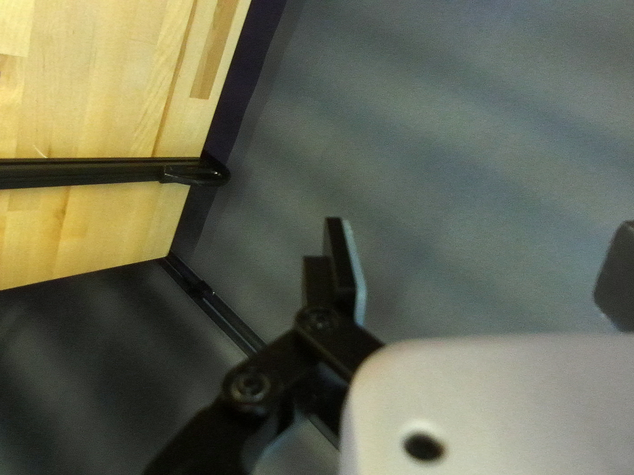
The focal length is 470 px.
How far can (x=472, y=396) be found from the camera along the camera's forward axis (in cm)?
7.1

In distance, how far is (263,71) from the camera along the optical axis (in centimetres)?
68.5

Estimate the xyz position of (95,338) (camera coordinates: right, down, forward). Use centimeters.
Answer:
(-33.6, 15.3, 68.6)

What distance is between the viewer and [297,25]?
646 mm

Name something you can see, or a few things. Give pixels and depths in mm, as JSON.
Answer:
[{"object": "black rail", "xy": [35, 174], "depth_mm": 401}]

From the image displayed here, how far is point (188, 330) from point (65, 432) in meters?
0.222

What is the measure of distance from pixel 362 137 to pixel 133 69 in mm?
301

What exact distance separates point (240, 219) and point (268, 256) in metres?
0.080

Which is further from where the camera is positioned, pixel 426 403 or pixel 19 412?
pixel 19 412

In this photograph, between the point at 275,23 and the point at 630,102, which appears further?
the point at 275,23

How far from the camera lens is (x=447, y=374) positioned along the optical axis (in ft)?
0.246

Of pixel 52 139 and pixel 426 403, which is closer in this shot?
pixel 426 403

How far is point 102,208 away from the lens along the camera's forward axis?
1.641ft

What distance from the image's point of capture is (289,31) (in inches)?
25.73

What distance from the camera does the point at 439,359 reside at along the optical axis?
0.077 metres

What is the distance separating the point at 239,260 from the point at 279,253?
85mm

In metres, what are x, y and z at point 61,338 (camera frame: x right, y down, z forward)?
(-0.378, 0.151, 0.668)

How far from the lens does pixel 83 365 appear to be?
652 mm
